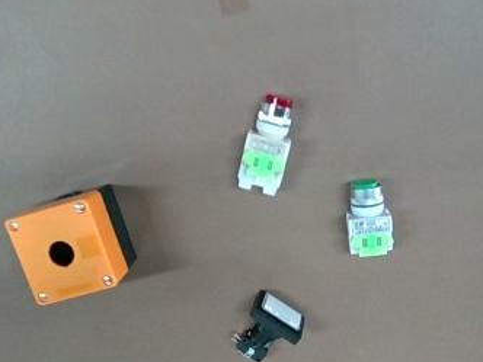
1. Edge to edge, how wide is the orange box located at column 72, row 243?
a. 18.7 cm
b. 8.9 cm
b.
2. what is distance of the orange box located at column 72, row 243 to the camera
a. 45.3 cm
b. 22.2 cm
a.
